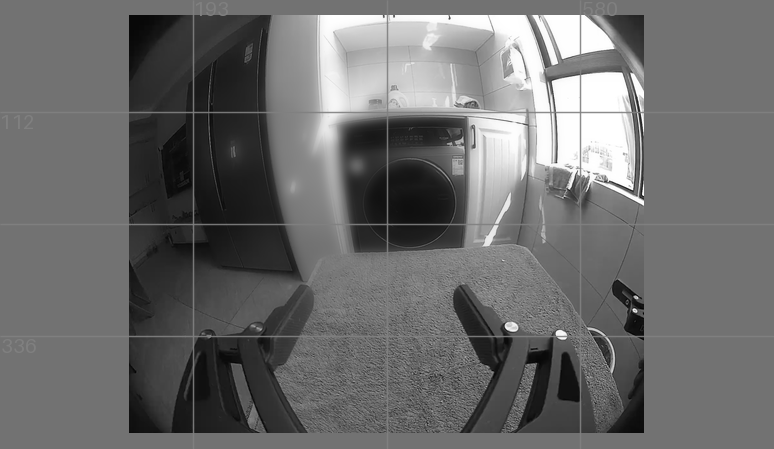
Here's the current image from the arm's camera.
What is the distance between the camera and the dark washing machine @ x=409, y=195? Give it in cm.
approximately 96.2 cm
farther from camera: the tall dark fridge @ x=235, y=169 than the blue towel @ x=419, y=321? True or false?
true
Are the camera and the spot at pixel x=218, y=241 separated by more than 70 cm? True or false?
true
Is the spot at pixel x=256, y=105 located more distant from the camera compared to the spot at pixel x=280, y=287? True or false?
false
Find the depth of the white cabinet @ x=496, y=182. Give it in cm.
approximately 94.2 cm
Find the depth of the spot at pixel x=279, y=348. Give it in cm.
approximately 6.4 cm
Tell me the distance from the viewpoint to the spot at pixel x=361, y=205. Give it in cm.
approximately 101.2 cm
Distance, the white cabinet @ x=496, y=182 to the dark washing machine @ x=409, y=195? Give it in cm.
approximately 50.4 cm
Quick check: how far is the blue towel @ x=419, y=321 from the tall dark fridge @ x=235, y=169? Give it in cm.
approximately 128.8 cm
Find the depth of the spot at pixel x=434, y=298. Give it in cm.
approximately 36.0 cm
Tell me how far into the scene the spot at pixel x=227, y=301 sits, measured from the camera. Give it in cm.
approximately 99.2 cm
